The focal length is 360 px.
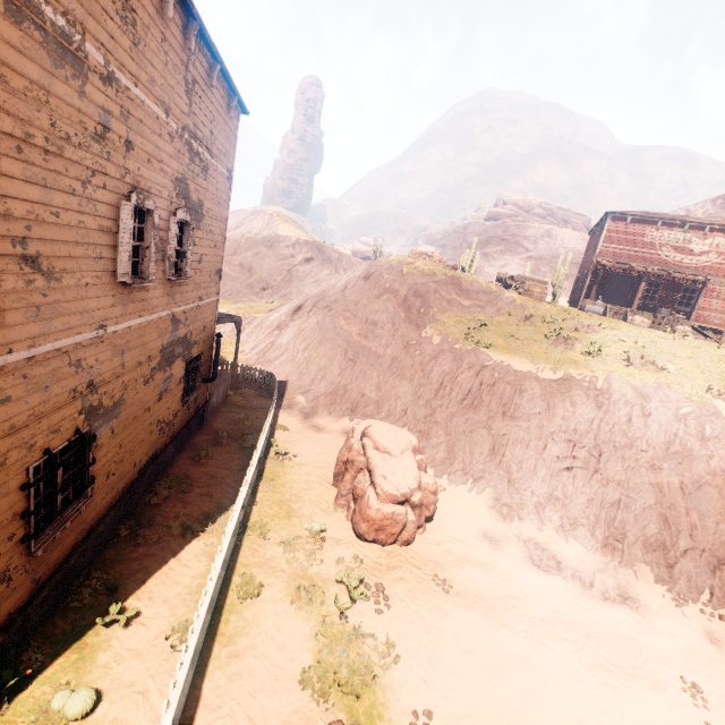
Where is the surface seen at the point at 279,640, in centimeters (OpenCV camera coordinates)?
(-156, 521, 679)

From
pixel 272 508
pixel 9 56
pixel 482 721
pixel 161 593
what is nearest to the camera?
pixel 9 56

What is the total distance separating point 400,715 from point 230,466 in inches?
317

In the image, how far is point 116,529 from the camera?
27.8 feet

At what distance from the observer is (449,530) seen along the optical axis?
10992mm

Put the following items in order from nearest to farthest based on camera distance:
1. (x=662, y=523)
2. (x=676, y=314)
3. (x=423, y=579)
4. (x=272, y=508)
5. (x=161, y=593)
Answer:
(x=161, y=593)
(x=423, y=579)
(x=272, y=508)
(x=662, y=523)
(x=676, y=314)

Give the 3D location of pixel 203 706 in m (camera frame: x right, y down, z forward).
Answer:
(-2.47, 5.34, 5.63)

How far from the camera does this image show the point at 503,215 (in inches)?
2511

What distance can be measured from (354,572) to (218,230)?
1071 cm

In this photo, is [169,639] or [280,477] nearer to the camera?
[169,639]

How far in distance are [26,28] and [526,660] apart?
41.0 feet

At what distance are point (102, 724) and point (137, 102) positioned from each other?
963 cm

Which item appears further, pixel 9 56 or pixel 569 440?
pixel 569 440

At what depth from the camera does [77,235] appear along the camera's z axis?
528cm

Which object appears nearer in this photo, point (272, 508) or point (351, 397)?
point (272, 508)

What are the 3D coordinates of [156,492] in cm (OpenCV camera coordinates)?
(-564, 356, 995)

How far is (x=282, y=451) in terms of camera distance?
13.1 metres

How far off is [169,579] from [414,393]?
11.5 meters

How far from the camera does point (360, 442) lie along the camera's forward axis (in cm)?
1202

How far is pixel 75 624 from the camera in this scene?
6.35 m

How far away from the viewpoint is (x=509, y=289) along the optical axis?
2381 centimetres

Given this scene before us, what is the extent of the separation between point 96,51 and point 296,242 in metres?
45.3

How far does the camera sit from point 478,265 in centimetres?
5747
